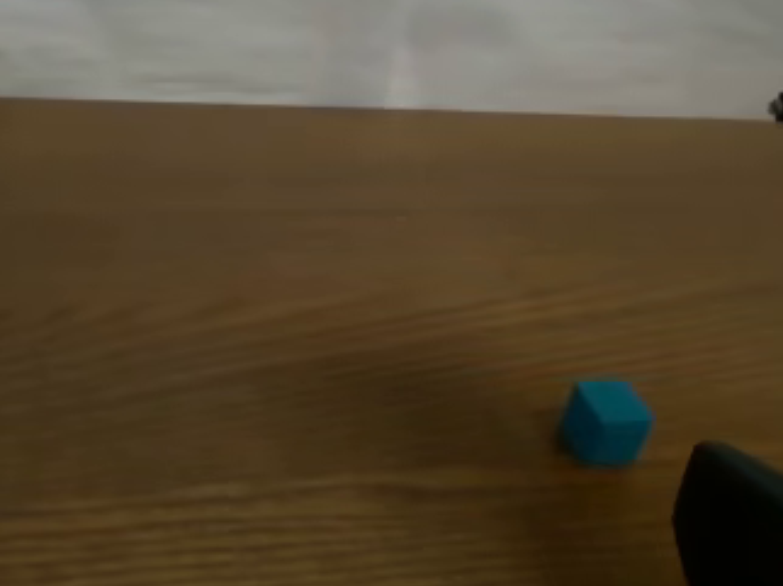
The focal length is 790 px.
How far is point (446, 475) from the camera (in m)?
0.34
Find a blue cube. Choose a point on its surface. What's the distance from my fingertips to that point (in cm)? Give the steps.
Where the fingertips would meet: at (291, 490), depth ≈ 9.6 cm
Blue cube: at (606, 424), depth ≈ 33.8 cm
Ahead = object depth − fingertip depth = 33.8 − 9.6 = 24.2 cm
Right of the fingertips ≈ 13.6 cm
Down from the fingertips ≈ 6.1 cm
Straight-line distance = √(ahead² + right² + down²) = √(24.2² + 13.6² + 6.1²) = 28.4 cm
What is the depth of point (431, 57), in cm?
67.1
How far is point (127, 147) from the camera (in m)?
0.56
